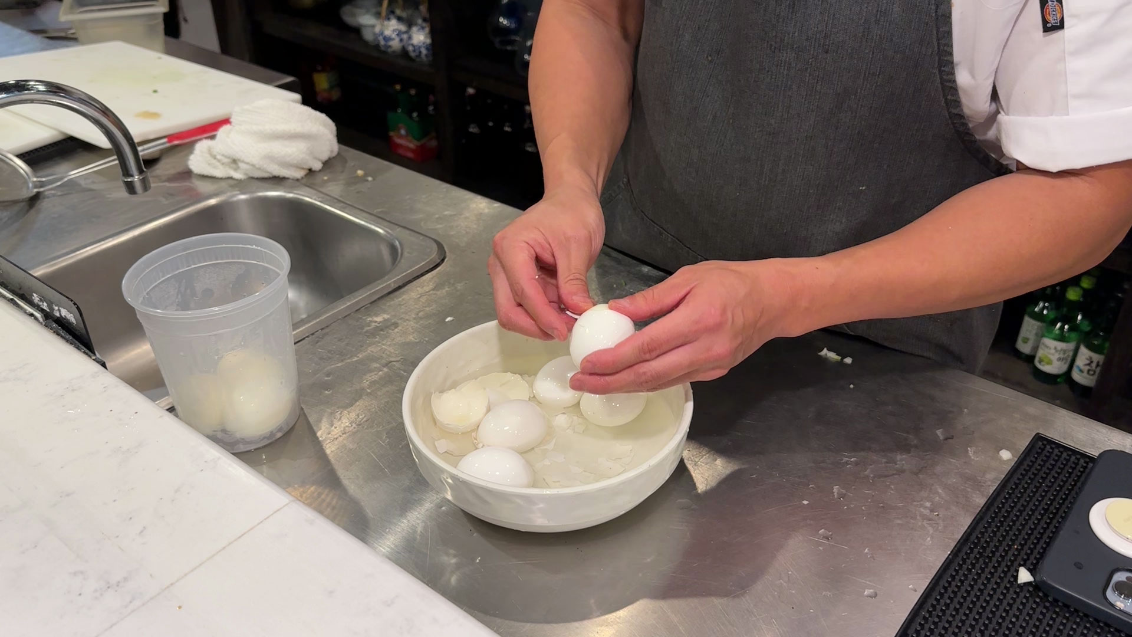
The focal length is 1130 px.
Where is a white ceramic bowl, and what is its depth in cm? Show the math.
Location: (512, 498)
Endpoints: (408, 384), (648, 495)
Size in the image = √((648 − 408)² + (495 − 384)²) = 264 px
Real size ≈ 17.1 cm
Depth = focal length × real size ÷ size in the image = 1130 × 17.1 ÷ 264 = 73.2 cm
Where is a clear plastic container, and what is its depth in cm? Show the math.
Location: (222, 334)
Endpoints: (190, 239), (258, 446)
Size in the image = √((258 − 190)² + (446 − 239)²) = 218 px
Real size ≈ 15.6 cm
Depth = focal length × real size ÷ size in the image = 1130 × 15.6 ÷ 218 = 80.9 cm
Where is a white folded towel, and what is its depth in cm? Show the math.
Location: (267, 143)
Endpoints: (189, 158), (335, 130)
Size in the image = √((335 − 189)² + (158 − 130)²) = 149 px
Real size ≈ 15.8 cm
Depth = focal length × real size ÷ size in the image = 1130 × 15.8 ÷ 149 = 119.8 cm
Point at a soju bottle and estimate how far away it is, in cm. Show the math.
Location: (1060, 340)
Endpoints: (1045, 382), (1076, 286)
Size in the image = √((1076 − 1045)² + (382 − 286)²) = 101 px
Real size ≈ 15.1 cm
Depth = focal length × real size ÷ size in the image = 1130 × 15.1 ÷ 101 = 168.9 cm
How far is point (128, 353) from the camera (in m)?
1.12
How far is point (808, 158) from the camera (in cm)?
89.5
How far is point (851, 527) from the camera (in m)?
0.77
